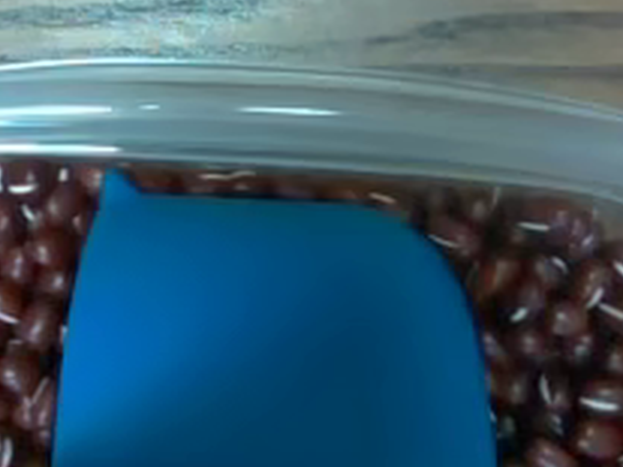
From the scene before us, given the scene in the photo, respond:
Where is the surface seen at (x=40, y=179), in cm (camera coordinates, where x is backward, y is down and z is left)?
(-14.3, -0.8, 4.1)

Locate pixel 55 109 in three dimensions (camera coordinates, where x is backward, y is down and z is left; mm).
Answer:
(-134, -17, 36)

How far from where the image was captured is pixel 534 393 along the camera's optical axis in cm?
15.7

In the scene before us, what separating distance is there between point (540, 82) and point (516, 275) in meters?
0.06

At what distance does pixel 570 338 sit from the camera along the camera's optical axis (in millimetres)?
158

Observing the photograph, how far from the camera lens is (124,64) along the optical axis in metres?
0.19

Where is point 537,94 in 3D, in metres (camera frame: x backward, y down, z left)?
(-0.203, -0.027, -0.041)

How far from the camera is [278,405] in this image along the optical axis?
0.11m

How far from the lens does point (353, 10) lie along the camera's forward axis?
0.649ft

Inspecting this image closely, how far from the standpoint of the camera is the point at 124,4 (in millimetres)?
193

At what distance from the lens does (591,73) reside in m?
0.20

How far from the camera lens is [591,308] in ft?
0.52

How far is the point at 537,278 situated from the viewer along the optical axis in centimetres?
15.6
